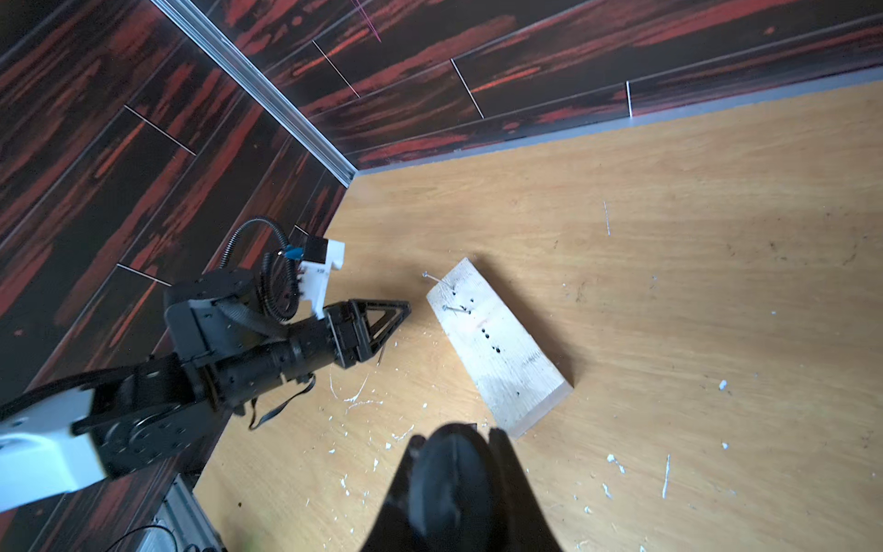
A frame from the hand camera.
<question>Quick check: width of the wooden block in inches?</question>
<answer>3.0 inches</answer>
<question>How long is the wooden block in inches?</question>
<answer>7.9 inches</answer>
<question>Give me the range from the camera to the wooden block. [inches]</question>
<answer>12.3 inches</answer>
